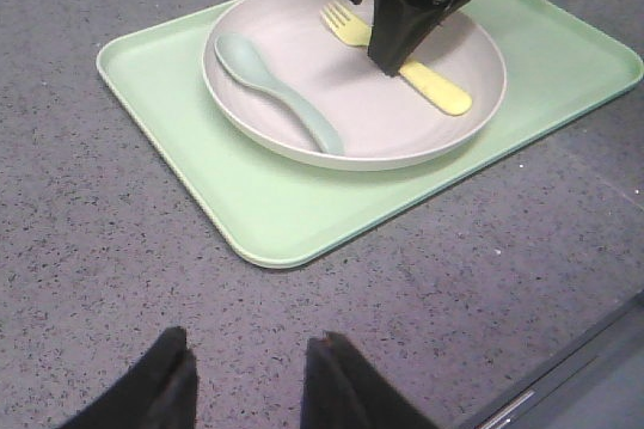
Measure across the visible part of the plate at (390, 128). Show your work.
Physical size ≈ 21.4 cm
Opposite edges: (207, 40), (492, 116)
Size in pixels = √((492 − 207)² + (116 − 40)²) = 295 px
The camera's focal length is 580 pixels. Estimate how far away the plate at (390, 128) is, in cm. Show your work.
Distance from the camera = focal length × physical size ÷ size in pixels = 580 × 21.4 ÷ 295 = 42.1 cm
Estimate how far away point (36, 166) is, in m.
0.407
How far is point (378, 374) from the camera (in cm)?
10.1
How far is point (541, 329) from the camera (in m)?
0.331
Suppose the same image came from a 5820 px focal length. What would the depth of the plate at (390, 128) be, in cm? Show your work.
Distance from the camera = focal length × physical size ÷ size in pixels = 5820 × 21.4 ÷ 295 = 422.2 cm
